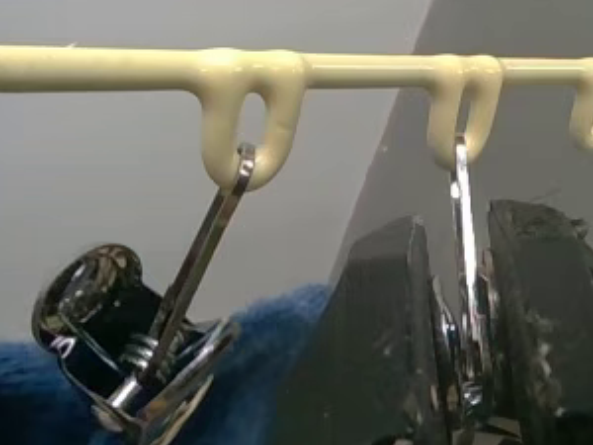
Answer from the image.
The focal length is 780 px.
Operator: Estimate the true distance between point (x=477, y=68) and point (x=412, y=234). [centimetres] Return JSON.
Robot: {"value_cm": 3.8}
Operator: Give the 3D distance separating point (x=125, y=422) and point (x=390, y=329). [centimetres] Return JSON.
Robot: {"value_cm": 5.6}
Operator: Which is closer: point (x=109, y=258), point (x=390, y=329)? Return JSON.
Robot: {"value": "point (x=390, y=329)"}
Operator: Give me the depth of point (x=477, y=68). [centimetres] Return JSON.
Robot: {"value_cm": 11.7}
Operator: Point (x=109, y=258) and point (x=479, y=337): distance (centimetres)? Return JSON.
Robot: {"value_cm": 5.9}
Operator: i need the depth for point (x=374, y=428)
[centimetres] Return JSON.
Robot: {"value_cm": 6.5}
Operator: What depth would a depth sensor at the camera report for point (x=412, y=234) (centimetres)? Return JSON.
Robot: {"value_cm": 9.3}
